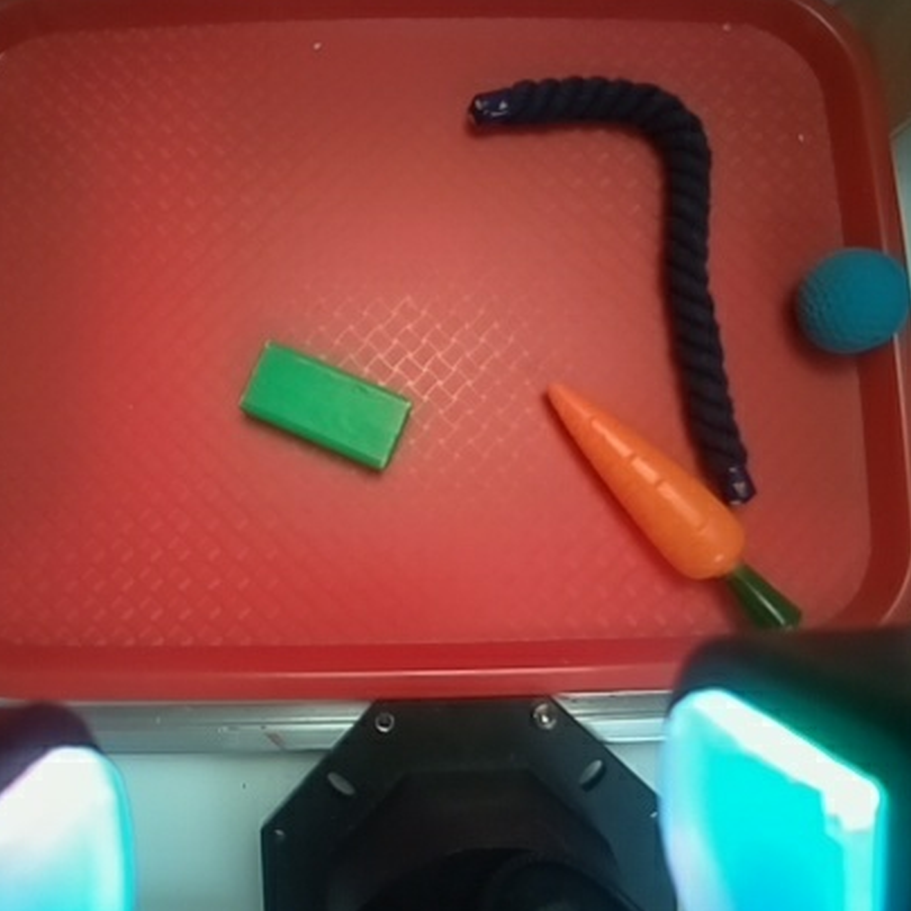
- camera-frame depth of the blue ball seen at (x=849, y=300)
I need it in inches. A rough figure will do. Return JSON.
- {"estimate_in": 11}
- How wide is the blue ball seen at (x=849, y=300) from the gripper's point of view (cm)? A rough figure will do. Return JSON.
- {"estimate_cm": 4}
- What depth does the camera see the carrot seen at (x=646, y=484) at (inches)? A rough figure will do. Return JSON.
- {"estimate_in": 11}
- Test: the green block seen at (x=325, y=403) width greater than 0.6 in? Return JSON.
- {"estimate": true}
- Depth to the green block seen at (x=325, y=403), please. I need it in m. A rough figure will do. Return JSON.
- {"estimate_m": 0.29}
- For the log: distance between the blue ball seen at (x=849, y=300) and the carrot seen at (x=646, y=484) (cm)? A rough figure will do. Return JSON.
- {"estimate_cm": 11}
